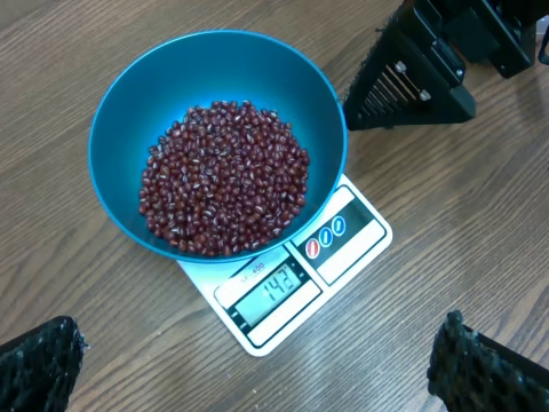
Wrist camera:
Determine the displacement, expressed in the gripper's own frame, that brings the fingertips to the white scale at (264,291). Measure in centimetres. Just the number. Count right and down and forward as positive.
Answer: 0.2, 11.5, 16.2
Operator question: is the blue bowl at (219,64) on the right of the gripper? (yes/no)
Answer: No.
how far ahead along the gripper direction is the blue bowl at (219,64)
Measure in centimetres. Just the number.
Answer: 23.8
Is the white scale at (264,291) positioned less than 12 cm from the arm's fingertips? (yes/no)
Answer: No.
